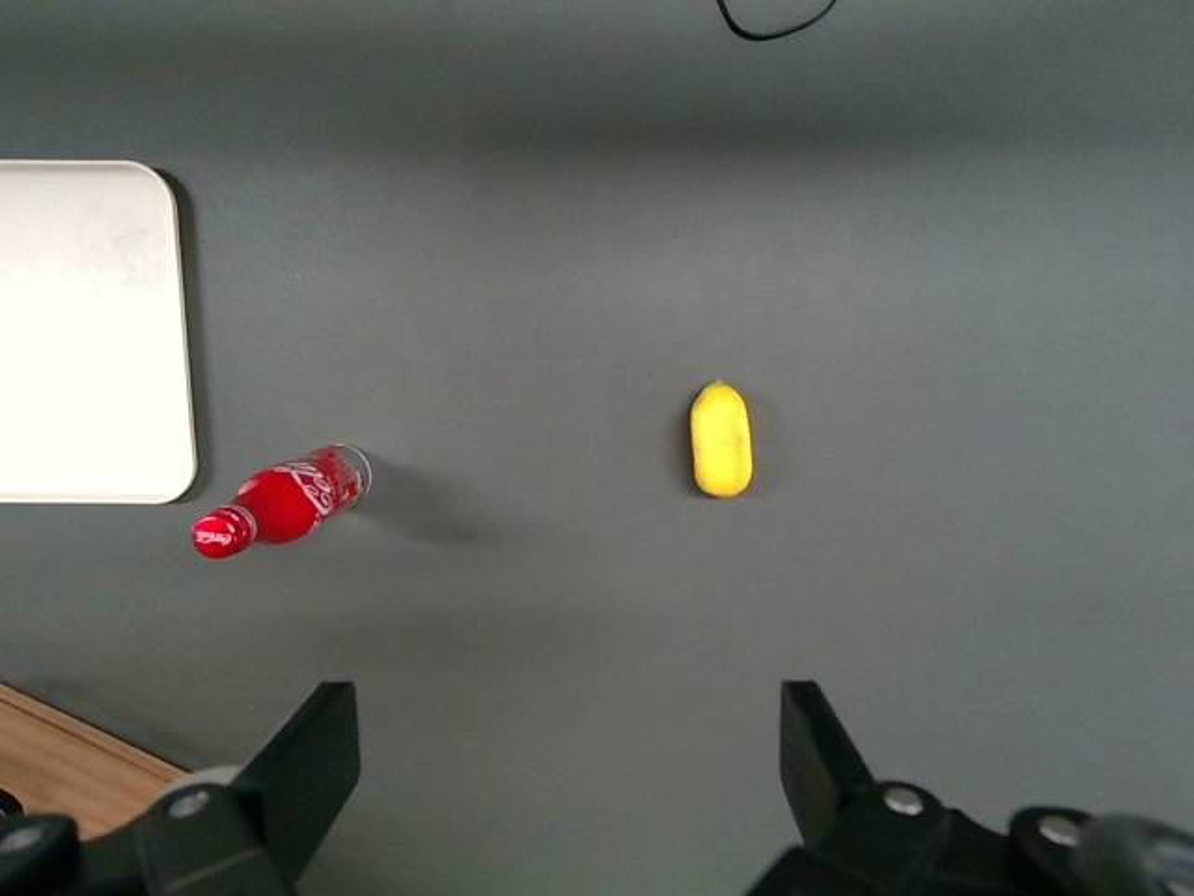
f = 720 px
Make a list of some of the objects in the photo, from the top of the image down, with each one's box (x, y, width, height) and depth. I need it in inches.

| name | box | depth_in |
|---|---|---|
| white tray | [0, 161, 196, 343] | 22.8 |
| yellow toy fruit | [690, 381, 62, 117] | 20.9 |
| red coca-cola bottle | [192, 444, 177, 114] | 18.1 |
| brown wooden board | [0, 685, 183, 153] | 22.7 |

